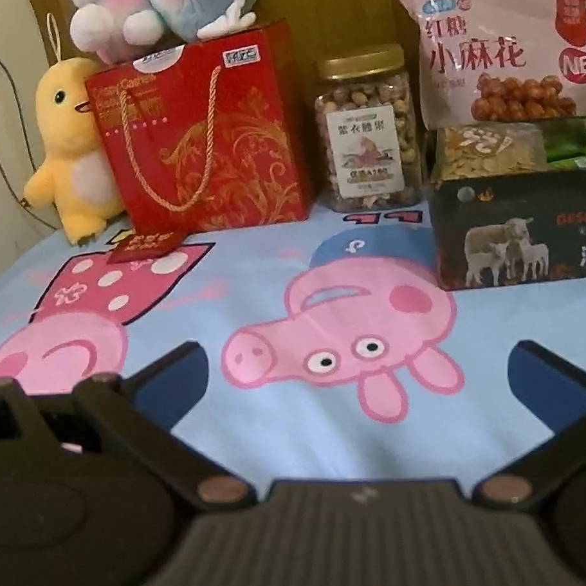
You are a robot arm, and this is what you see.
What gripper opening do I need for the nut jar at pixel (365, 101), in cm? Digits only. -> 9.2
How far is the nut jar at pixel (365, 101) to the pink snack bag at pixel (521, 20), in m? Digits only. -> 0.181
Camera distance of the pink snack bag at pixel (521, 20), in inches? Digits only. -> 16.7
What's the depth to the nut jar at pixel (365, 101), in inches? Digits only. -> 16.9
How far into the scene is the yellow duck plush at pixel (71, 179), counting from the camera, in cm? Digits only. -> 47.7
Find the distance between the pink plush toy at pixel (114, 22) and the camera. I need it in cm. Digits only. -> 39.2
